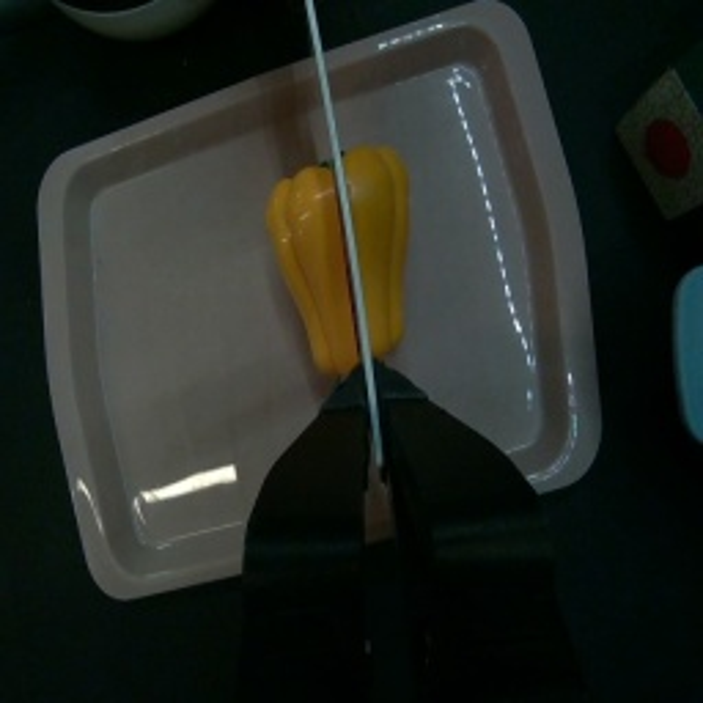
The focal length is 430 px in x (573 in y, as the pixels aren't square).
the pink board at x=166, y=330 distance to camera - 0.21m
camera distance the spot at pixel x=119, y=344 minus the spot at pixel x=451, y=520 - 0.14m
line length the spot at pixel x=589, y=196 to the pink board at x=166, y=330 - 0.20m
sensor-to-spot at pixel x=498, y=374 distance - 0.18m
